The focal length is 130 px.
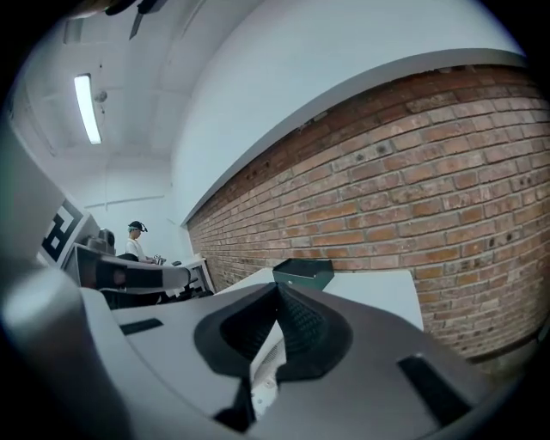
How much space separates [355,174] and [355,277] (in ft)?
1.350

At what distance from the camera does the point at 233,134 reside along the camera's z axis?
2.230ft

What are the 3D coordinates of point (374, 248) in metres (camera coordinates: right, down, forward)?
(0.381, 0.112, 0.430)

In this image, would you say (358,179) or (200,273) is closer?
(358,179)

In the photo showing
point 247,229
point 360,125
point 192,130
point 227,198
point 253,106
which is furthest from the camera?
point 192,130

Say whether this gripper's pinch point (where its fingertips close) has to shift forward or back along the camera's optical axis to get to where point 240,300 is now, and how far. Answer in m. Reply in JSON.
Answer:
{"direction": "back", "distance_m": 0.036}

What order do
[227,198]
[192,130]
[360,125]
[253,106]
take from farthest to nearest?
[192,130] → [227,198] → [253,106] → [360,125]

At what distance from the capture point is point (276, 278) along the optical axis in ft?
1.932

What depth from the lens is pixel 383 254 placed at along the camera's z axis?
407 millimetres

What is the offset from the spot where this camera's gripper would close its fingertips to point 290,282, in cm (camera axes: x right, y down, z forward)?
(6.9, 21.0, 40.8)

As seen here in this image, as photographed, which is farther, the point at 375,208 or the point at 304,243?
the point at 304,243

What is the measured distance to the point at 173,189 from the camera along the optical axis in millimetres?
2492

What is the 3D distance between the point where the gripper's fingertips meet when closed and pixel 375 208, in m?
0.493

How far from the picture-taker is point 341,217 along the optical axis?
50.4 cm

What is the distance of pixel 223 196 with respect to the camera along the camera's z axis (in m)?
1.130

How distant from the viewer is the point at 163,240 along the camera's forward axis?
7.357 ft

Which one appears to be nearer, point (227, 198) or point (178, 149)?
point (227, 198)

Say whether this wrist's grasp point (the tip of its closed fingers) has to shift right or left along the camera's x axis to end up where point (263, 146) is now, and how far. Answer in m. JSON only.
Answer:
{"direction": "left", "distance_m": 0.059}

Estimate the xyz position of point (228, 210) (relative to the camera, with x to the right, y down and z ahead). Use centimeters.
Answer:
(-42.5, -8.0, 111.4)

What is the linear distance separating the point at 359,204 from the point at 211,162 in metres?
1.023

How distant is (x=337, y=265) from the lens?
541 mm

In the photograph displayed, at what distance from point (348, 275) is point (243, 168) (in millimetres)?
903

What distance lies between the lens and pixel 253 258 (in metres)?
0.965

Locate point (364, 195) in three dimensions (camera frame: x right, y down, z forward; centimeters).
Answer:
(33.4, -9.2, 43.1)

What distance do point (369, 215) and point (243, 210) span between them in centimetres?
79.1

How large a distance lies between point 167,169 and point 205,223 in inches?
89.95

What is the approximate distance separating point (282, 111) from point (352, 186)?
0.419m
